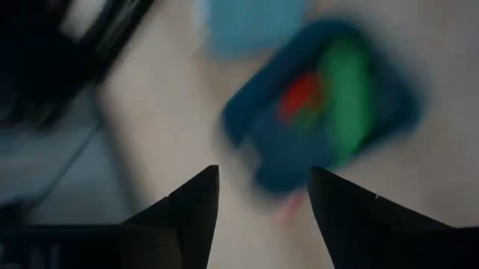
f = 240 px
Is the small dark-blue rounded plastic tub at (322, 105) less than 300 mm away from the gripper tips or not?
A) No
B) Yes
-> B
